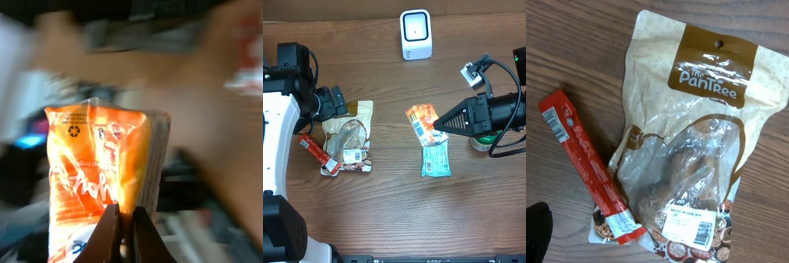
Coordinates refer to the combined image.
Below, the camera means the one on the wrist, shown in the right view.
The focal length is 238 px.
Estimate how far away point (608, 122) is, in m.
0.231
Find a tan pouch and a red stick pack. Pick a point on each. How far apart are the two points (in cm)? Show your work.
Tan pouch: pixel (696, 146), depth ≈ 21.5 cm
Red stick pack: pixel (585, 164), depth ≈ 21.8 cm
Gap in the image plane ≈ 10.3 cm
Depth gap = 21.8 - 21.5 = 0.3 cm
Total distance = sqrt(gap in the image plane^2 + depth gap^2) = sqrt(10.3^2 + 0.3^2) = 10.3 cm
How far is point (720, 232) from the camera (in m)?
0.231
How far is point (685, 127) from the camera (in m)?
0.209
